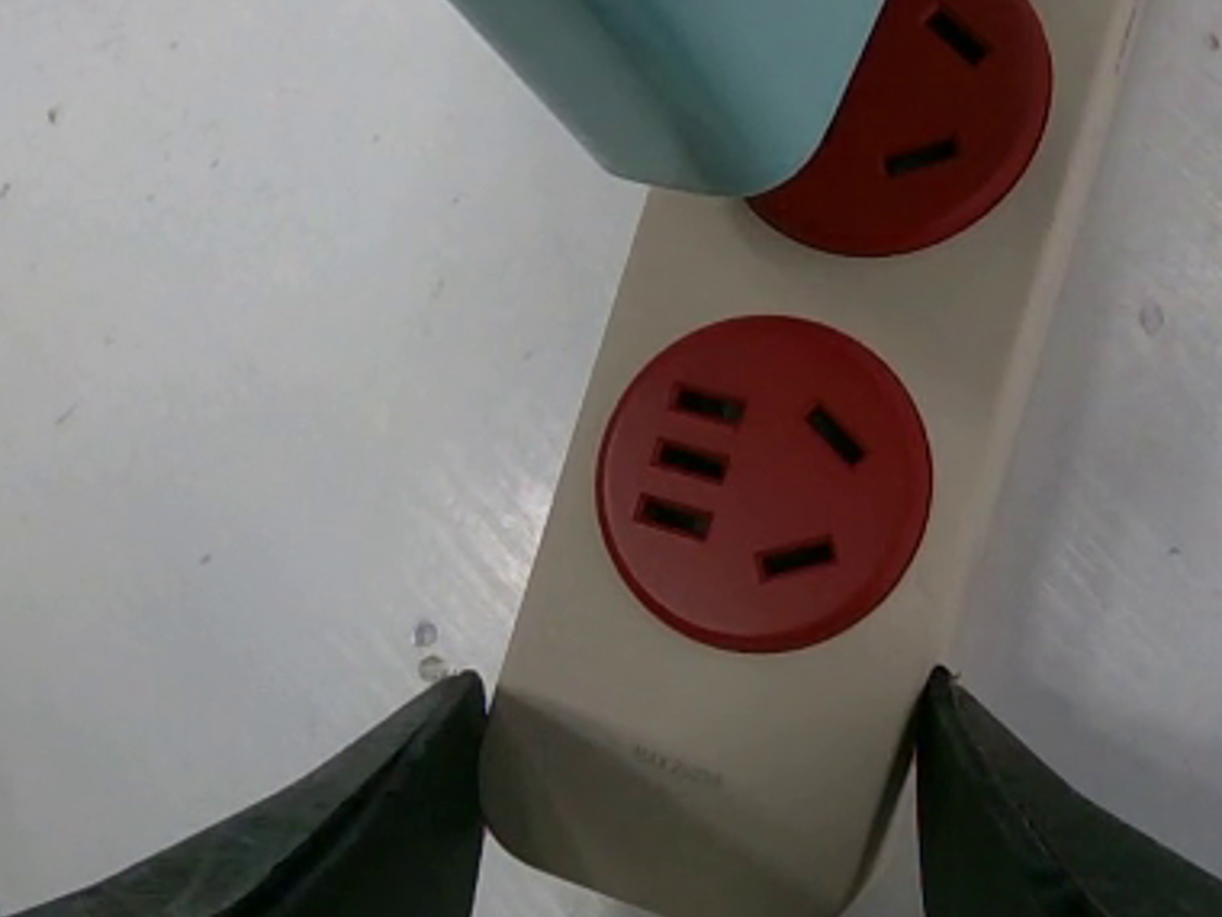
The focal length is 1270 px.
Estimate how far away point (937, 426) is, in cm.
13.5
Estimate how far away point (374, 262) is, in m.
0.190
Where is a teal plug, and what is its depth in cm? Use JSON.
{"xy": [696, 37], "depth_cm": 9.8}
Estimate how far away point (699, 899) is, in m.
0.137
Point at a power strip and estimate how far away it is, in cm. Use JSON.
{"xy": [702, 783], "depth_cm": 13.6}
